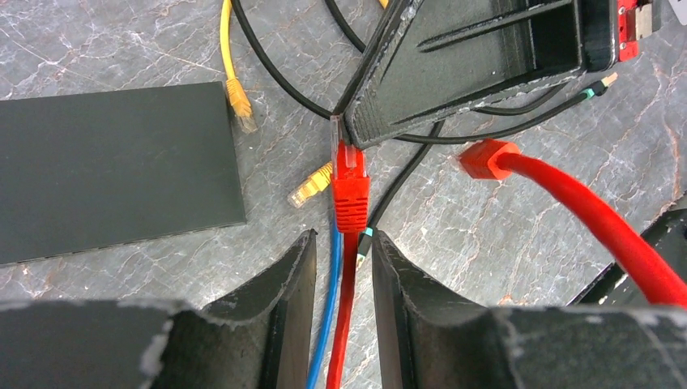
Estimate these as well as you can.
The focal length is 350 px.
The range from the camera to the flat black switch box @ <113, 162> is 22 cm.
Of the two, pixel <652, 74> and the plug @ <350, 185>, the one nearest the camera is the plug @ <350, 185>.
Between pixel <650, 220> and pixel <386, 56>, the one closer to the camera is pixel <386, 56>.
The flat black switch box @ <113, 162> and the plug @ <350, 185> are 18 cm apart.
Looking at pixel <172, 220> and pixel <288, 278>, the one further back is pixel <172, 220>.
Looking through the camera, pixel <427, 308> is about 7 cm away.
